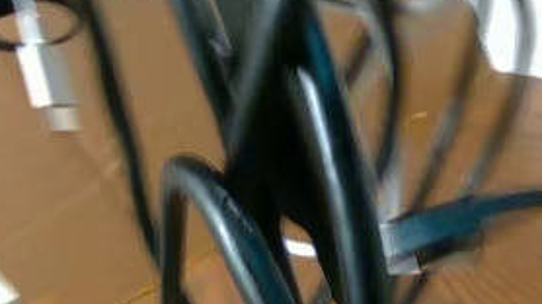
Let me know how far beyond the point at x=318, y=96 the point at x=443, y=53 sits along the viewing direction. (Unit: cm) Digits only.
90.1
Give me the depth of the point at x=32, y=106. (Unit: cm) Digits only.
90.0
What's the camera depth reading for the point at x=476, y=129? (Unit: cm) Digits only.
86.0
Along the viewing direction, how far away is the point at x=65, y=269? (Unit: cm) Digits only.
94.8
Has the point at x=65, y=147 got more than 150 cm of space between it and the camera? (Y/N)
N
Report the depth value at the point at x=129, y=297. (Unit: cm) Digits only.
97.4
